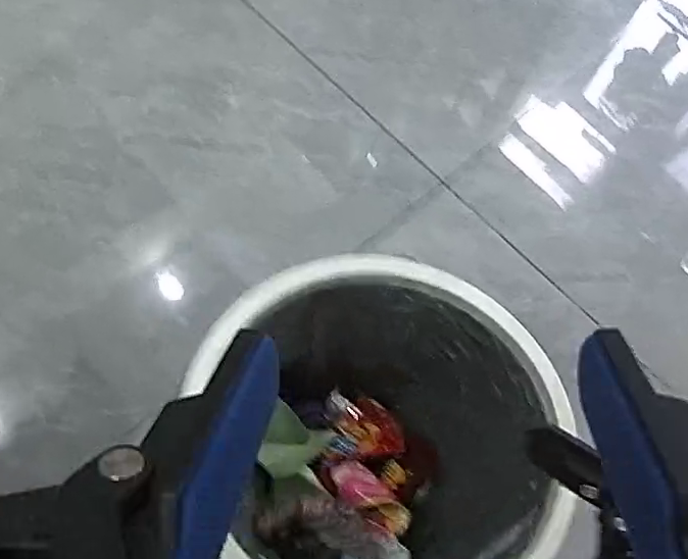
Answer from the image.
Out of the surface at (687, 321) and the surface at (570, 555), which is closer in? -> surface at (570, 555)
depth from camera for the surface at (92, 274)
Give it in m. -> 0.693
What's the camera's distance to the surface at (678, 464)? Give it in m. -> 0.079
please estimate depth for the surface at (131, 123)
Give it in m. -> 0.788
